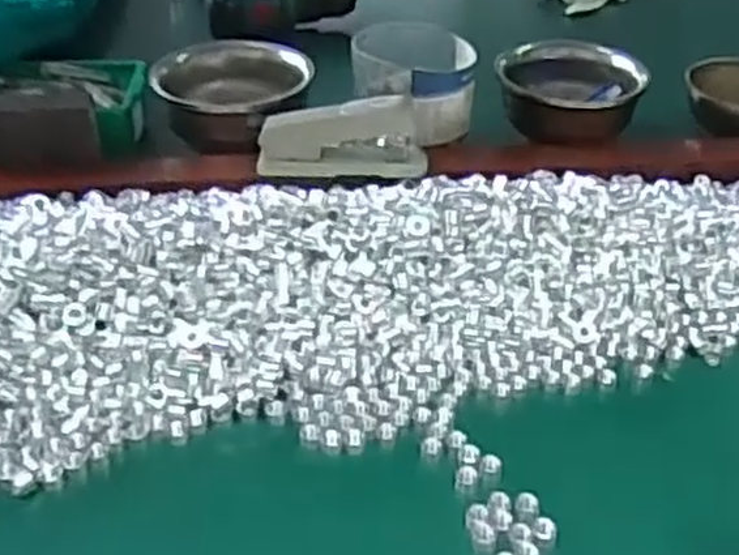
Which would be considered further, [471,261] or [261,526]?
[471,261]

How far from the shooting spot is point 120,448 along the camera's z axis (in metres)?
0.513

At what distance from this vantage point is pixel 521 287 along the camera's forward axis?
0.587m

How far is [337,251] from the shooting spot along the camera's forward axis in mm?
583

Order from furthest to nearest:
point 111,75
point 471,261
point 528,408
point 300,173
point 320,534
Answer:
point 111,75
point 300,173
point 471,261
point 528,408
point 320,534

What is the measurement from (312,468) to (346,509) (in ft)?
0.116

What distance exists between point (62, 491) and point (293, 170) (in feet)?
0.985

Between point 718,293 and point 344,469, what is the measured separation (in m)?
0.282

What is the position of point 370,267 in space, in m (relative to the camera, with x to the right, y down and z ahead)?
(0.001, -0.007, 0.579)

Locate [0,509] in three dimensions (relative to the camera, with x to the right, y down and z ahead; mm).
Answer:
(-183, 116, 484)

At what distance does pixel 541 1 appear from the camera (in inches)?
44.23

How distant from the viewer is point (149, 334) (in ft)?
1.816

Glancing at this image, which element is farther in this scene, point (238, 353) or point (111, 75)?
point (111, 75)

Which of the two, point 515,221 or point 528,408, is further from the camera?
point 515,221

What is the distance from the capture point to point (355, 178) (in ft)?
2.316

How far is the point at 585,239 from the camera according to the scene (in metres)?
0.617

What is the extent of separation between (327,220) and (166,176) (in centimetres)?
23.5

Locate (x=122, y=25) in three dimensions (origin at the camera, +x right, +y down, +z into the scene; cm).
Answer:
(-31.0, -31.8, 119.6)

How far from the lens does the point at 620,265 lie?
60.8 centimetres

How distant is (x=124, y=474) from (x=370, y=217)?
0.213m

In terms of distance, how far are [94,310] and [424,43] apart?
38.3cm

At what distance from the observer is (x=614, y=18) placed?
3.716 ft

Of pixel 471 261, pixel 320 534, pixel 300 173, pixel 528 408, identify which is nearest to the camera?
pixel 320 534
